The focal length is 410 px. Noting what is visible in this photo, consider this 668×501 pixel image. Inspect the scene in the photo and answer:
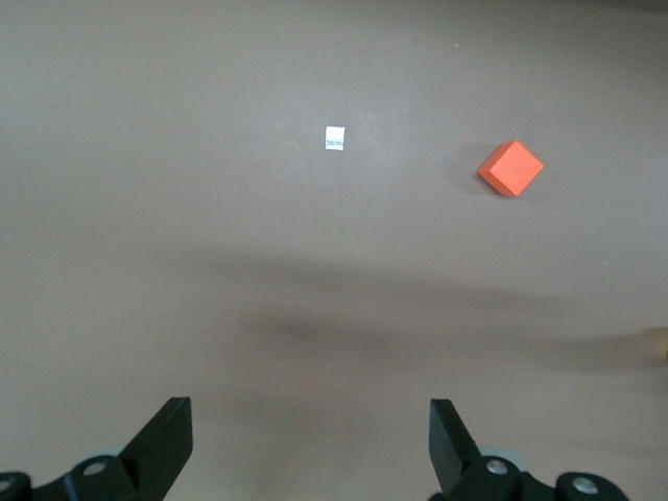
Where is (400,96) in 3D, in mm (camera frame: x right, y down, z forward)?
(82, -207, 527)

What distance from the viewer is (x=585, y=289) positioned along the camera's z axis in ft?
1.86

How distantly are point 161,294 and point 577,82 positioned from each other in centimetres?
63.3

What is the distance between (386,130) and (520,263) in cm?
26.1

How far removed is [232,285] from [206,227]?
8.9 centimetres

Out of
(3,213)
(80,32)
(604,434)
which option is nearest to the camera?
(80,32)

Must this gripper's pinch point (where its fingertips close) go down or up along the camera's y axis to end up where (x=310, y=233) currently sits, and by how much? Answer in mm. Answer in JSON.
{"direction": "up", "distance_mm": 92}

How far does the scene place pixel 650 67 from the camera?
51.8 centimetres

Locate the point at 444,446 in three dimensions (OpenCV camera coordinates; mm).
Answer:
(34, 62, 130)

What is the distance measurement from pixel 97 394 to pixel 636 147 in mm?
839

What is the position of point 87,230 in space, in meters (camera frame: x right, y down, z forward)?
(-0.350, -0.035, 0.561)

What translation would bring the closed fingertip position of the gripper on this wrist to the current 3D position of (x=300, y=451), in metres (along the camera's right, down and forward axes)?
(-0.046, 0.237, 0.450)

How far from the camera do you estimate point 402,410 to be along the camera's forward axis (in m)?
0.60

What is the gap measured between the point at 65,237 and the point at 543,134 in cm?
67.0

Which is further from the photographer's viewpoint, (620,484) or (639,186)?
(620,484)

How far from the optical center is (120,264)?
56.8 centimetres

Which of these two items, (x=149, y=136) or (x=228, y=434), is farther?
(x=228, y=434)

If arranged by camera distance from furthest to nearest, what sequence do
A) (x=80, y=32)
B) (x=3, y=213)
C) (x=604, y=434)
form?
1. (x=604, y=434)
2. (x=3, y=213)
3. (x=80, y=32)

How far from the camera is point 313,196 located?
1.806 feet

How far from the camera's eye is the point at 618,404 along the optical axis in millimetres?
596

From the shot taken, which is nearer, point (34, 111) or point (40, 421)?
point (34, 111)

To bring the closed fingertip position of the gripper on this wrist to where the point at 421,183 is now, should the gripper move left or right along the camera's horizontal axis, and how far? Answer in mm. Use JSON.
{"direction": "right", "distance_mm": 123}

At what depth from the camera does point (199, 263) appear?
567 millimetres

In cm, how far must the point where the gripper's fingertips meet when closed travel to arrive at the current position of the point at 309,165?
42.2

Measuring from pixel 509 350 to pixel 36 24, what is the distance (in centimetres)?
77.4

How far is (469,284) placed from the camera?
1.864 ft

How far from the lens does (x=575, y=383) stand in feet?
1.94
